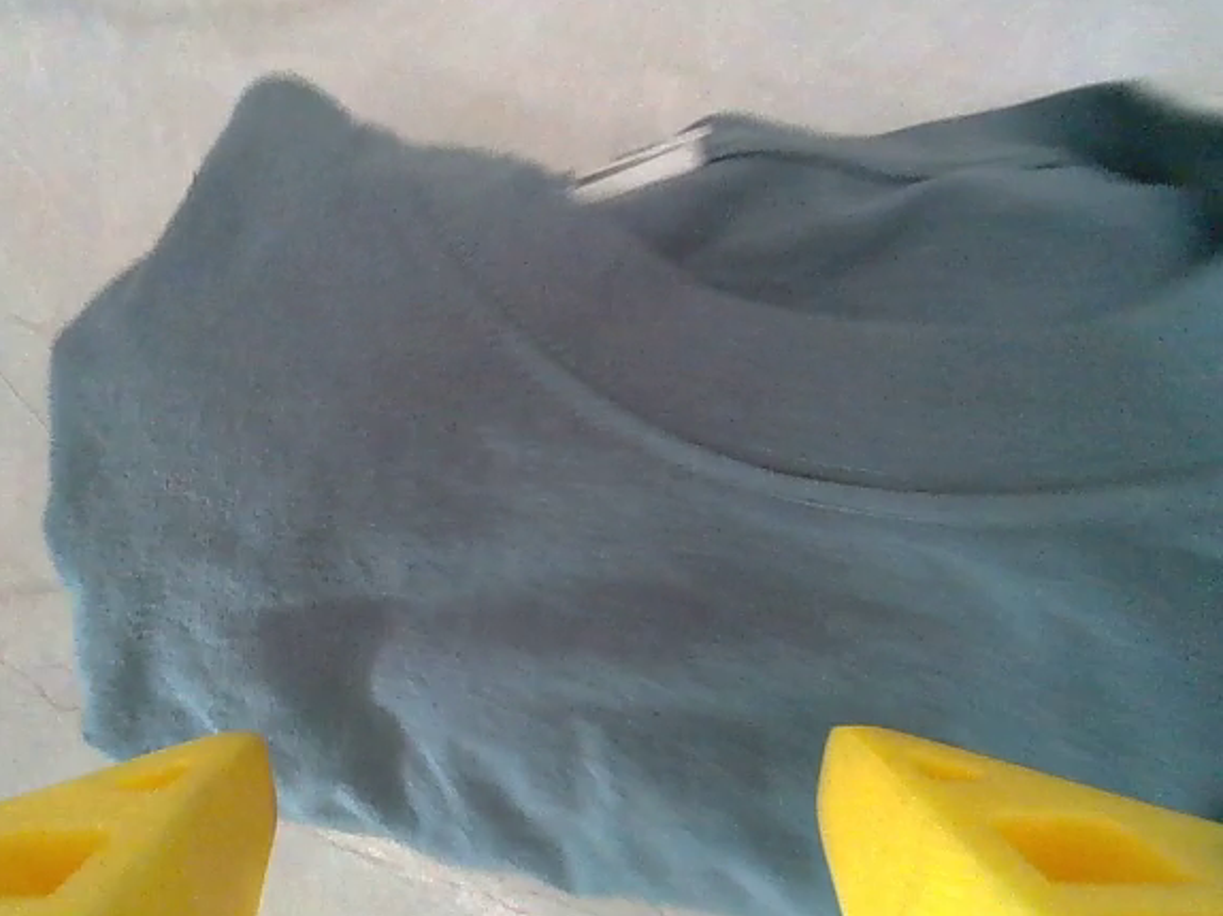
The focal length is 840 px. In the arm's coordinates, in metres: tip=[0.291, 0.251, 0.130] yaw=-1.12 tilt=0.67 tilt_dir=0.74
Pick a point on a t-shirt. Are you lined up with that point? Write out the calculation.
T-shirt: at (486, 486)
Going straight down, the gripper lands at: (608, 720)
Gap right in the picture ~ -0.018 m
Gap up in the picture ~ 0.039 m
Picture right, in the arm's axes = (cos(yaw), sin(yaw)) = (cos(-1.12), sin(-1.12)) = (0.436, -0.900)
Picture up, in the arm's axes = (-sin(yaw), cos(yaw)) = (0.900, 0.436)
Move = gap right * picture right + gap up * picture up = -0.018 * (0.436, -0.900) + 0.039 * (0.900, 0.436) = (0.027, 0.033) m
New position = tip + move = (0.291, 0.251) + (0.027, 0.033) = (0.318, 0.284) m
Length of the move = sqrt(0.027**2 + 0.033**2) = 0.043 m
Lined up (within 0.02 m)? 0.043 >= 0.02, so no
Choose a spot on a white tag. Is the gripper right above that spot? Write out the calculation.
White tag: at (680, 156)
Going straight down, the gripper lands at: (608, 720)
Gap right in the picture ~ 0.018 m
Gap up in the picture ~ 0.096 m
Picture right, in the arm's axes = (cos(yaw), sin(yaw)) = (cos(-1.12), sin(-1.12)) = (0.436, -0.900)
Picture up, in the arm's axes = (-sin(yaw), cos(yaw)) = (0.900, 0.436)
Move = gap right * picture right + gap up * picture up = 0.018 * (0.436, -0.900) + 0.096 * (0.900, 0.436) = (0.094, 0.026) m
New position = tip + move = (0.291, 0.251) + (0.094, 0.026) = (0.385, 0.277) m
Length of the move = sqrt(0.094**2 + 0.026**2) = 0.098 m
Lined up (within 0.02 m)? 0.098 >= 0.02, so no
